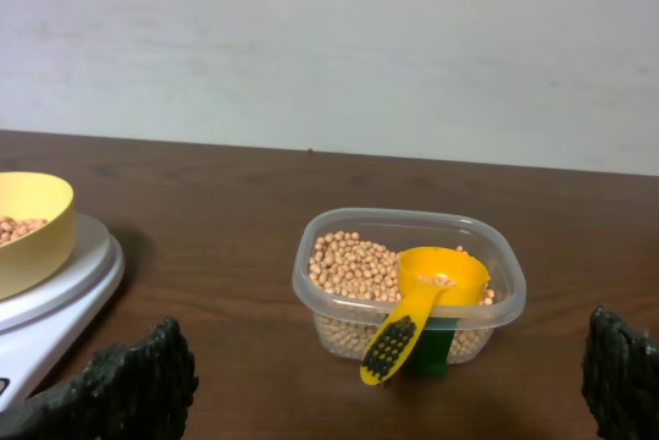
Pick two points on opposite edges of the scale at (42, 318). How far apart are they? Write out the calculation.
Physical size ~ 4.5 cm
Edges: (18, 295), (72, 340)
Apparent size = sqrt((72 - 18)**2 + (340 - 295)**2) = 70 px
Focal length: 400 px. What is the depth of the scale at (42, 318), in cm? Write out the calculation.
Distance from the camera = focal length * physical size / apparent size = 400 * 4.5 / 70 = 25.7 cm
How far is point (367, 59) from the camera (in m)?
0.55
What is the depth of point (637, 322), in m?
0.35
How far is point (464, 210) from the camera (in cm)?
49.4
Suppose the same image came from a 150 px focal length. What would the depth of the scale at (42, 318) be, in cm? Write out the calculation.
Distance from the camera = focal length * physical size / apparent size = 150 * 4.5 / 70 = 9.6 cm
